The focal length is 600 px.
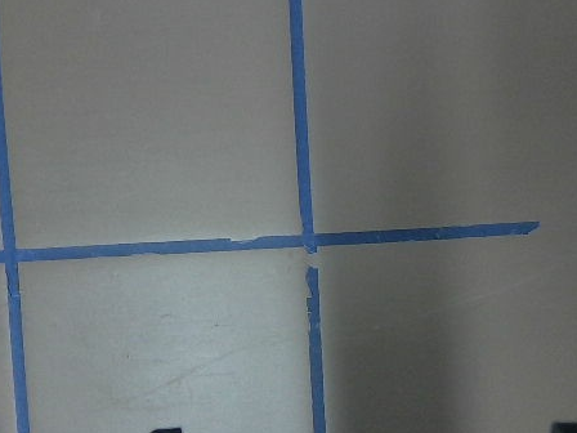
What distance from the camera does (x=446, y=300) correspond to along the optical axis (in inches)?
18.89

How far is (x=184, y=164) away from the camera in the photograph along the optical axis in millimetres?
483

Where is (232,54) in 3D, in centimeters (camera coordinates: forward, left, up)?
(47.8, 4.4, 12.8)

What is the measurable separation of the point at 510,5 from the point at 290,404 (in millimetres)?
366

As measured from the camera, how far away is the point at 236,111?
48.0 centimetres

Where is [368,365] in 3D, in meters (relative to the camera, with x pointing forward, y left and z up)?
(0.484, -0.066, -0.122)

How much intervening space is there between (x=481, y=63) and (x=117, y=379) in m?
0.388

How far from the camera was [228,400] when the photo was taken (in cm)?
49.0

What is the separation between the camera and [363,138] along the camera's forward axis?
1.566ft

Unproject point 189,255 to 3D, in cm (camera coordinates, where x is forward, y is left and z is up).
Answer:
(48.6, 7.9, -3.2)

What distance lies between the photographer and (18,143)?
0.487 metres

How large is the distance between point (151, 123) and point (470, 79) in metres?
0.257

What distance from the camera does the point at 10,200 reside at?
490mm

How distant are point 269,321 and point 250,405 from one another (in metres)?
0.071

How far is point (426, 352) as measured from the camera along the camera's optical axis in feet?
1.582

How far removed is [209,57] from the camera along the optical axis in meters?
0.479

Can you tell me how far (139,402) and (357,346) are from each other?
184mm

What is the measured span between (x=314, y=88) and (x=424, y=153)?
0.102 metres
